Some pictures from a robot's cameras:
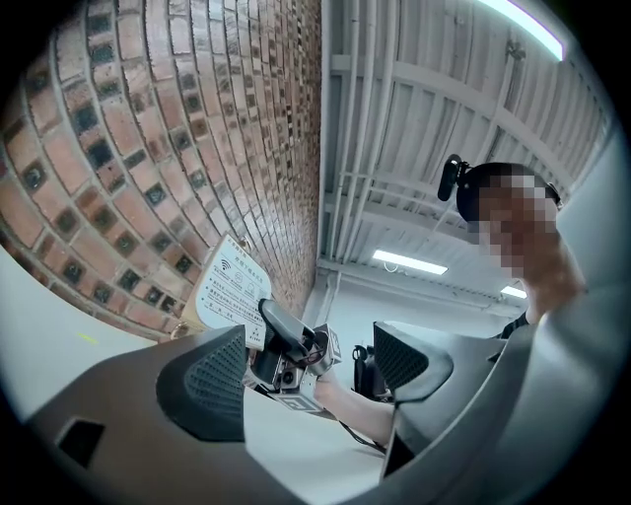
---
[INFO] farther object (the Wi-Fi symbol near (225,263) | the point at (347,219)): point at (347,219)
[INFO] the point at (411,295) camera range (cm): 283
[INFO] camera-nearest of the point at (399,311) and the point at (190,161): point at (190,161)
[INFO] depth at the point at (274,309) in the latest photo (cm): 20
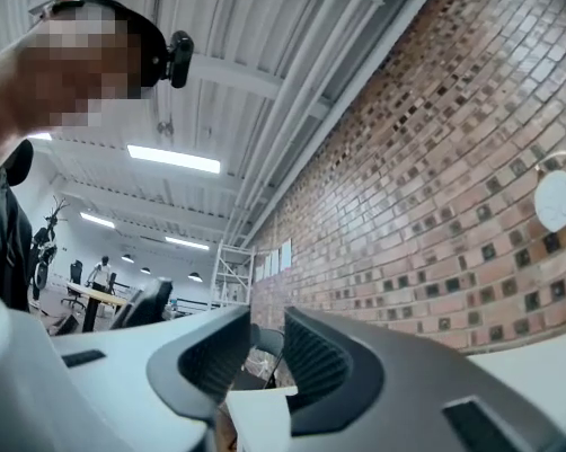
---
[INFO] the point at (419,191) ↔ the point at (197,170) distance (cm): 290
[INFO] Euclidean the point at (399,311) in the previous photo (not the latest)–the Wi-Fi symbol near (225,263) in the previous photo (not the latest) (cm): 363
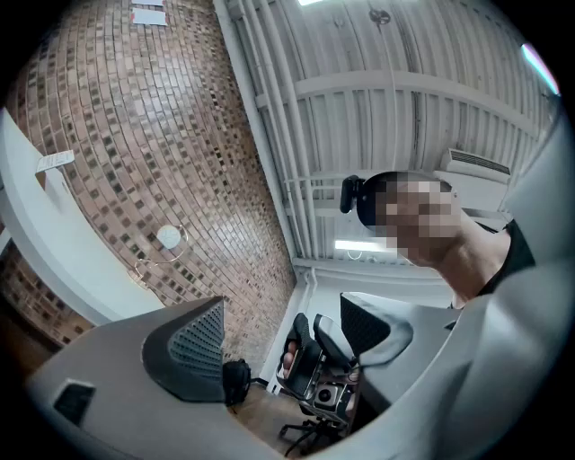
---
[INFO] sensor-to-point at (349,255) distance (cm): 280
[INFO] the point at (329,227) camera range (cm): 266
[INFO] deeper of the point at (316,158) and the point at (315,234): point at (315,234)
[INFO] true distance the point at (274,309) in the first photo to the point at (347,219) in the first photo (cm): 191
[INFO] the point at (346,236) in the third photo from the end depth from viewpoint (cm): 230
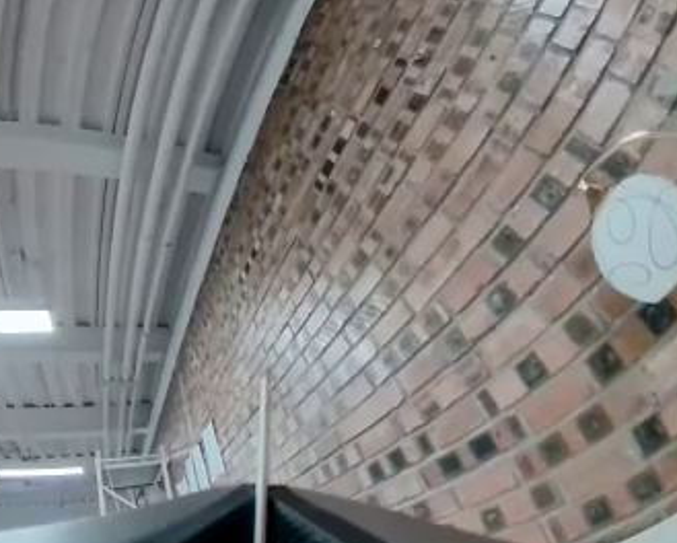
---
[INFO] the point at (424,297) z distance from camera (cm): 64
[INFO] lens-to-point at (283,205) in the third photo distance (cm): 242
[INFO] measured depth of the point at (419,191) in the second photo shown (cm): 61
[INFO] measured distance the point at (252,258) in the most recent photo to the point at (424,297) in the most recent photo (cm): 82
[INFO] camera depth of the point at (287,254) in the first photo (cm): 119
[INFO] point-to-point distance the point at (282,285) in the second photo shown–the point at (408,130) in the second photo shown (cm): 158
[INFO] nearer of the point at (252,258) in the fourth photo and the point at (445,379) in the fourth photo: point at (445,379) in the fourth photo
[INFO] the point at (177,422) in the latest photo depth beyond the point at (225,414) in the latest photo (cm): 68
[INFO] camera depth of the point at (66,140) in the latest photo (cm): 117
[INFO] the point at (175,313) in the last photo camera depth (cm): 255
